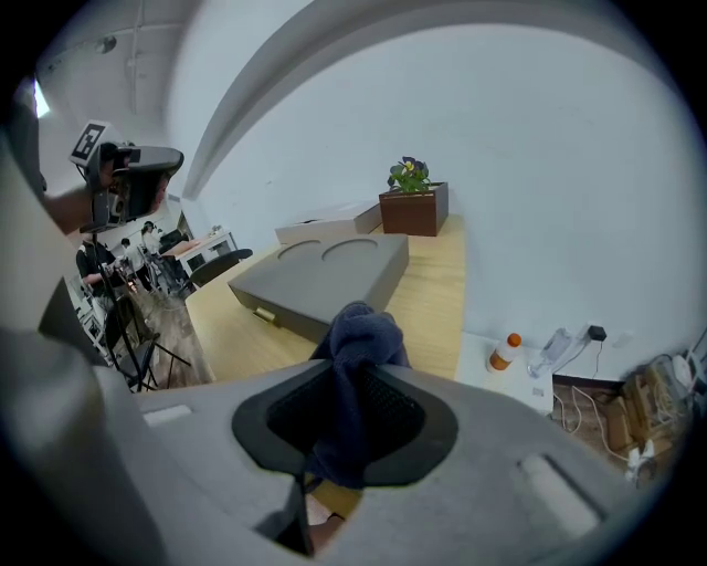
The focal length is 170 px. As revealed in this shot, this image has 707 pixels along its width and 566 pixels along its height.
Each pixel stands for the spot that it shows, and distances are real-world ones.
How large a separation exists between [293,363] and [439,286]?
19.3cm

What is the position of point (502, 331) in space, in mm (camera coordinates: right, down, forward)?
(605, 202, 514)

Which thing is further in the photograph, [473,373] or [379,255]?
[473,373]

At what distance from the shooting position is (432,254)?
270mm

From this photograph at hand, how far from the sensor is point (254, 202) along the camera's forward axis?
96.9cm

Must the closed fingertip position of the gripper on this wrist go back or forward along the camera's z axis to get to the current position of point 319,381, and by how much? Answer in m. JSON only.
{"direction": "back", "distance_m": 0.021}

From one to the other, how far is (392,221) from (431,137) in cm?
28.6

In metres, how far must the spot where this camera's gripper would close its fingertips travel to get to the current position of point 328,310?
0.044

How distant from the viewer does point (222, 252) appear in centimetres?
176.1

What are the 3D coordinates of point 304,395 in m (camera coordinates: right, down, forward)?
(-0.023, 0.057, 0.072)

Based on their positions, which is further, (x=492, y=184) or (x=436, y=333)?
(x=492, y=184)

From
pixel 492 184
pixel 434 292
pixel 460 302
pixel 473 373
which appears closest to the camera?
pixel 460 302

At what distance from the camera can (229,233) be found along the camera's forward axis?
4.842 ft

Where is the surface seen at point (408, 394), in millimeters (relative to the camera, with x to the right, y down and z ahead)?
(26, 50, 63)

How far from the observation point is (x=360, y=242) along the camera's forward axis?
252 mm

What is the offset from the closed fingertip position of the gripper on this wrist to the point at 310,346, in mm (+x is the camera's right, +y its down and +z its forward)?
(-34, 16, 59)

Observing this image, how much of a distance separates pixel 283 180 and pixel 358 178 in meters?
0.435

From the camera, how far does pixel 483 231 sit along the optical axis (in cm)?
40.7

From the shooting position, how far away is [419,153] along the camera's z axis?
1.282 ft

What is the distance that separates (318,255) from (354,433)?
21.2cm

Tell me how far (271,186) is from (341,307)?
3.153ft

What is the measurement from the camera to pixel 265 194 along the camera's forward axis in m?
0.861

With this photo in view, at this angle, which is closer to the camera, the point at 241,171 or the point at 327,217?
the point at 327,217

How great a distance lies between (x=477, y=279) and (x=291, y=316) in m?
0.593

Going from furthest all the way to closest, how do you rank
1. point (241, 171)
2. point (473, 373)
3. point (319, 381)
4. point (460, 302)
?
1. point (241, 171)
2. point (473, 373)
3. point (460, 302)
4. point (319, 381)

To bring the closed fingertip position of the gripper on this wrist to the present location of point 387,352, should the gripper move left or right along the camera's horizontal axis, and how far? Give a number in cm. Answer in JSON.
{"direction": "right", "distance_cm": 3.1}

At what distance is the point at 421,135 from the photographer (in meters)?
0.358
